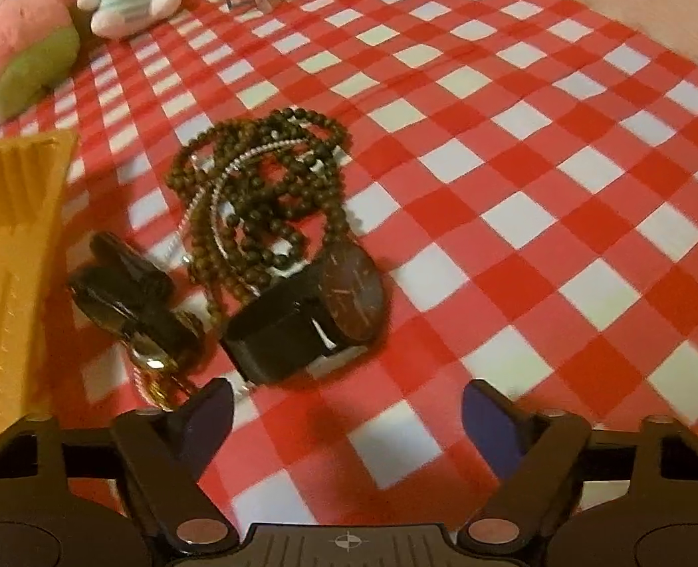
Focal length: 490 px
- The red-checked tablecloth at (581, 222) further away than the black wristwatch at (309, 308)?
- yes
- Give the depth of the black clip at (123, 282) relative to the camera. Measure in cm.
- 23cm
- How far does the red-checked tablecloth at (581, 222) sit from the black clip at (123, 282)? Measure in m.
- 0.22m
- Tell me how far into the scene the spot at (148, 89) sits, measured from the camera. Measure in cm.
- 41cm
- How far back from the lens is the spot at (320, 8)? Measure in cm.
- 42cm
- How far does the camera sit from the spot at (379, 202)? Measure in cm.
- 26cm
